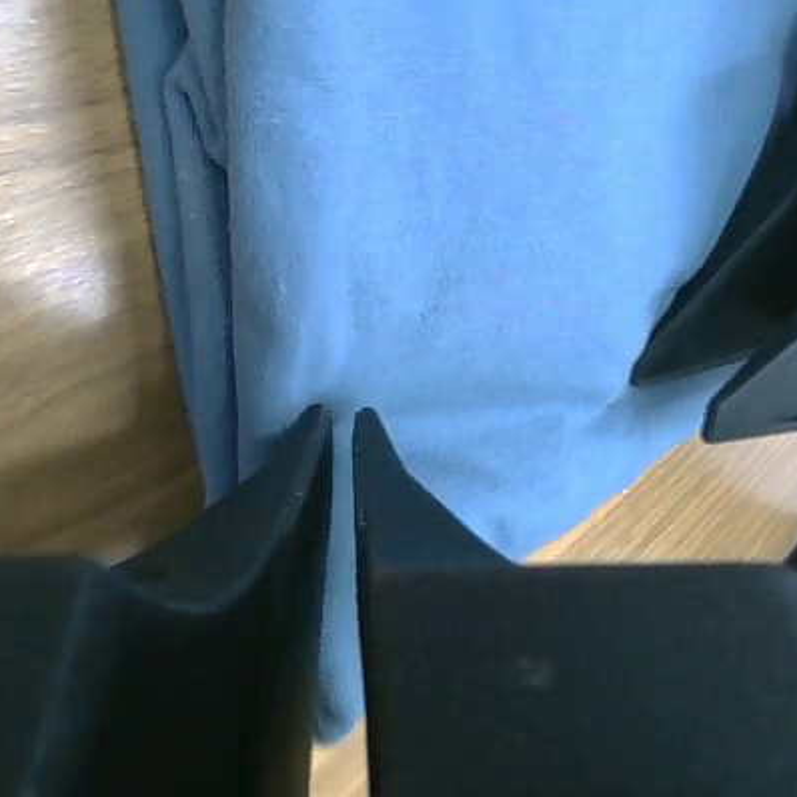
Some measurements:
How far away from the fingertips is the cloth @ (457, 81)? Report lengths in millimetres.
The fingertips are 71 millimetres from the cloth @ (457, 81).
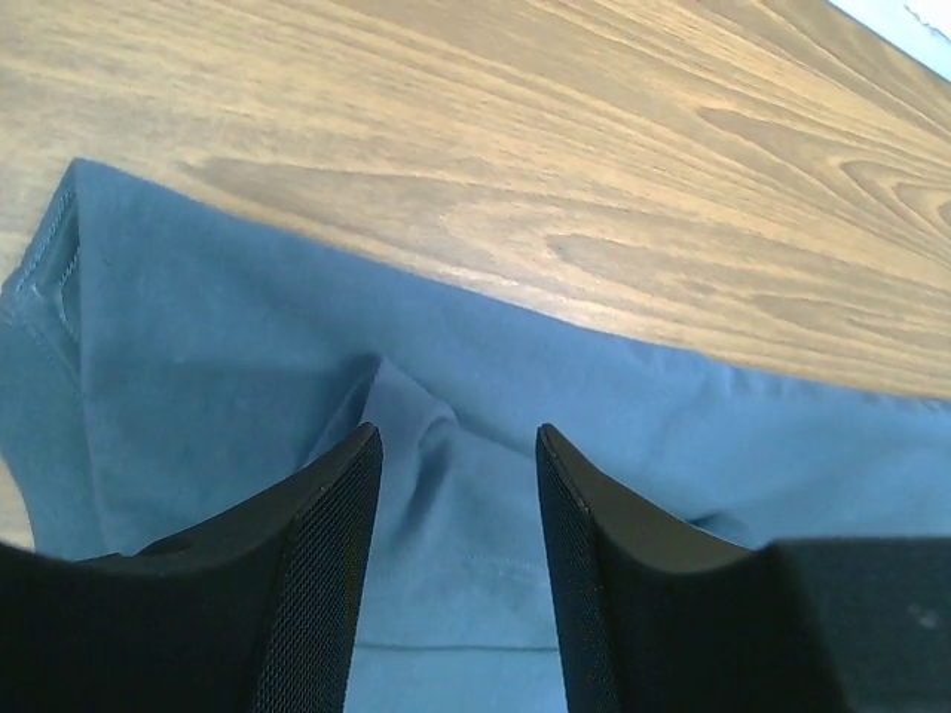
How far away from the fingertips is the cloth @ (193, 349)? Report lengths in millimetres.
The fingertips are 85 millimetres from the cloth @ (193, 349).
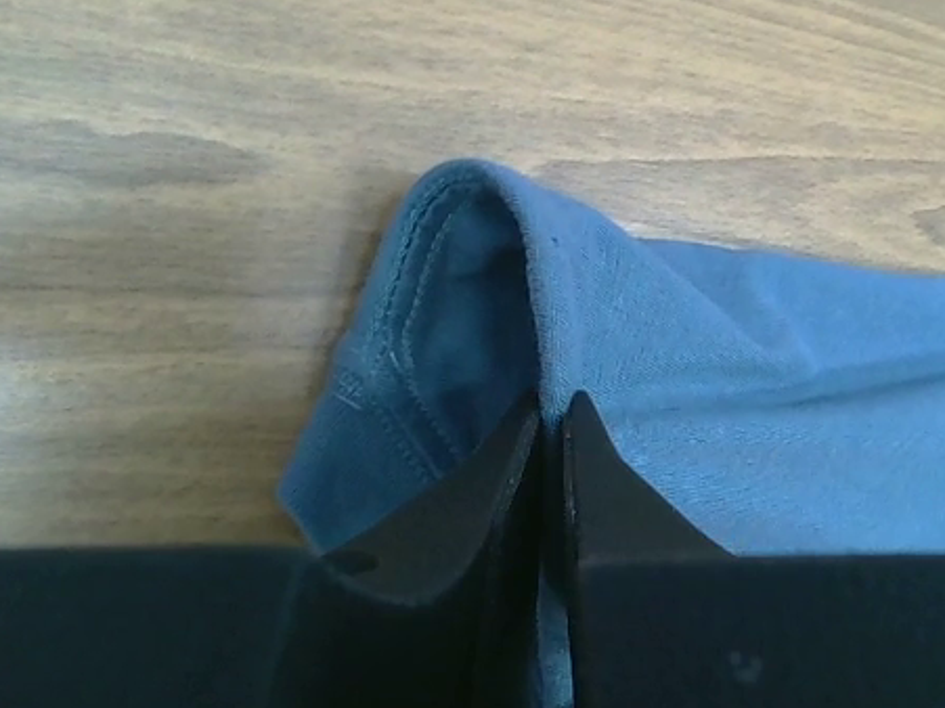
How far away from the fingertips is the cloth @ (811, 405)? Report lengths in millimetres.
The fingertips are 87 millimetres from the cloth @ (811, 405).
